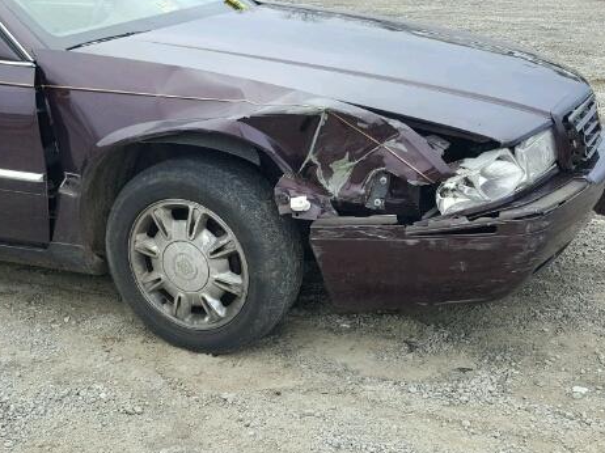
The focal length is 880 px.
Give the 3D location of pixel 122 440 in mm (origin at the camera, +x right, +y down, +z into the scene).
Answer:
(-582, 693, 2795)

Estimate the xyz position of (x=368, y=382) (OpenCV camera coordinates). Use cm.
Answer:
(23, 56, 311)

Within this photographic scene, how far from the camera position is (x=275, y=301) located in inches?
123

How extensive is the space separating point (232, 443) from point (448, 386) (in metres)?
0.81

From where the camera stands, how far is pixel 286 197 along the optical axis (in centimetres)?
295

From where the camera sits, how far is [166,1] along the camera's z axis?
3.96m

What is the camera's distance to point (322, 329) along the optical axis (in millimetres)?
3496

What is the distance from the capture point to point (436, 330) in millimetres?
3458

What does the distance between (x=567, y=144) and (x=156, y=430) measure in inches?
69.1

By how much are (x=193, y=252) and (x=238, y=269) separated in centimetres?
18

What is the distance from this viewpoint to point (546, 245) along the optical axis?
9.74 feet

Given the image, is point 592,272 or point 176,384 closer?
point 176,384

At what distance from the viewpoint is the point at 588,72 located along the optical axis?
308 inches

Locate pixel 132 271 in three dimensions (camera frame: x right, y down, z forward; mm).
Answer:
(-644, 172, 3301)

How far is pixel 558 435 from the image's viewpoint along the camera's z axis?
280 centimetres

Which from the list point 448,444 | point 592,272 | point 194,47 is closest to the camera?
point 448,444

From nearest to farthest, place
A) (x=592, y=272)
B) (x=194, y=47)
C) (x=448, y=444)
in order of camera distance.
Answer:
(x=448, y=444)
(x=194, y=47)
(x=592, y=272)

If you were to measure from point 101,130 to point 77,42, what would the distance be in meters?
0.41

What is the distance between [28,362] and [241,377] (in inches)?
32.8

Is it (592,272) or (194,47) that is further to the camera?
(592,272)

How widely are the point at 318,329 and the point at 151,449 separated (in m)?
0.97

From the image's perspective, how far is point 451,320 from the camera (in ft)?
11.6
